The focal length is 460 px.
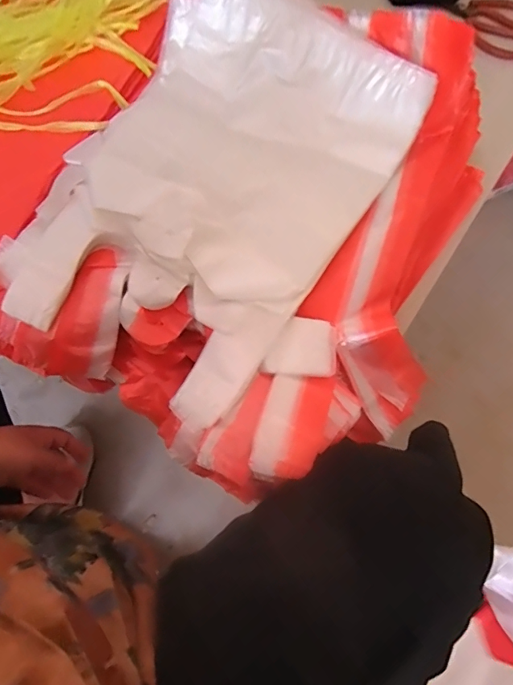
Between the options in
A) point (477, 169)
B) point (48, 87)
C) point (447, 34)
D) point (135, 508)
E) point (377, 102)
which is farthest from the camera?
point (135, 508)

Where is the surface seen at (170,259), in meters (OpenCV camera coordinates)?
(-0.081, -0.077, 0.433)

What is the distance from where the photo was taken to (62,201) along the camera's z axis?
478 millimetres

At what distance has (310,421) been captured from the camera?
1.273ft

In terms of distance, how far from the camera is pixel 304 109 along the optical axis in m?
0.484

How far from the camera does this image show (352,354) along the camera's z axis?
42.9cm

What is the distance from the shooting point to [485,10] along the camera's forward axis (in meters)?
0.679

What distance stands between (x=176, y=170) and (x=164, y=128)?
5.8cm

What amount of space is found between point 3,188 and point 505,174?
0.965 m

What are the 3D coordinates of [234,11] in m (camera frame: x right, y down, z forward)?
(-0.022, -0.333, 0.472)

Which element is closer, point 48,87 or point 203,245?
point 203,245

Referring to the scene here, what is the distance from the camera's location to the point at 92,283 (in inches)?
18.21

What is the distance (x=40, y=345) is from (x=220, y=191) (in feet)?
0.781

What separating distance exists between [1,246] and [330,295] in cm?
33.5

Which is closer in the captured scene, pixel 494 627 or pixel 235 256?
pixel 235 256

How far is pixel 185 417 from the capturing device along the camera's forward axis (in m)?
0.416

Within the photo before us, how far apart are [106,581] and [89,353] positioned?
0.217 m

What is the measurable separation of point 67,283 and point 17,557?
24.7 centimetres

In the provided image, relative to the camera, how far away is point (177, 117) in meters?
0.491

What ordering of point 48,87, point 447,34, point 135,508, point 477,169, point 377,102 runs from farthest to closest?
point 135,508 > point 48,87 > point 477,169 > point 377,102 > point 447,34

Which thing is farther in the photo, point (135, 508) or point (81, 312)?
point (135, 508)

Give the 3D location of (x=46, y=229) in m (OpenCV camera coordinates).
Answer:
(-0.215, -0.115, 0.475)

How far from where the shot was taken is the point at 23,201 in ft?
1.942
